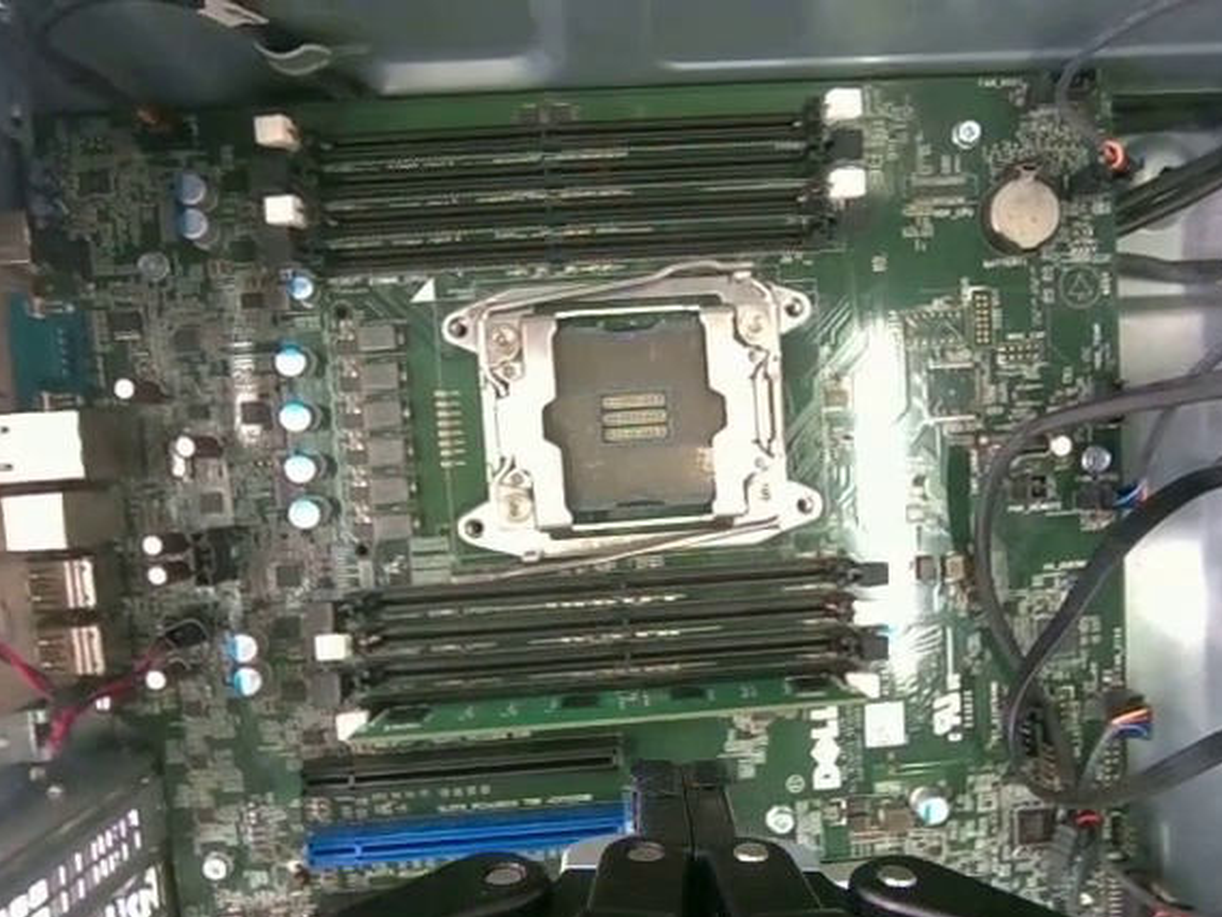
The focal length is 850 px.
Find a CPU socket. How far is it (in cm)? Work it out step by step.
Location: (635, 425)
Opposite edges: (484, 423), (782, 399)
Span in pixels = sqrt((782 - 484)^2 + (423 - 399)^2) = 299 px
True span ≈ 8.4 cm
Depth = focal length * true span / span in pixels = 850 * 8.4 / 299 = 23.9 cm
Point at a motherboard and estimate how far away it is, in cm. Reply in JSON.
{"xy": [482, 453], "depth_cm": 23.9}
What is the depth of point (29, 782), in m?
0.215
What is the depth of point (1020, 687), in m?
0.237
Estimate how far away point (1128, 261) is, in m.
0.258
